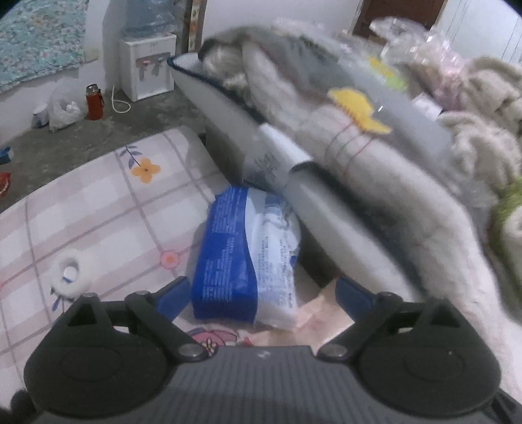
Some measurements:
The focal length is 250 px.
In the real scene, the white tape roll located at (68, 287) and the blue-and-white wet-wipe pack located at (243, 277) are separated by 18.1 centimetres, point to point.
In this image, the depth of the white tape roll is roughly 17.9 centimetres.
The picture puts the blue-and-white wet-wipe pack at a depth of 18.8 centimetres.
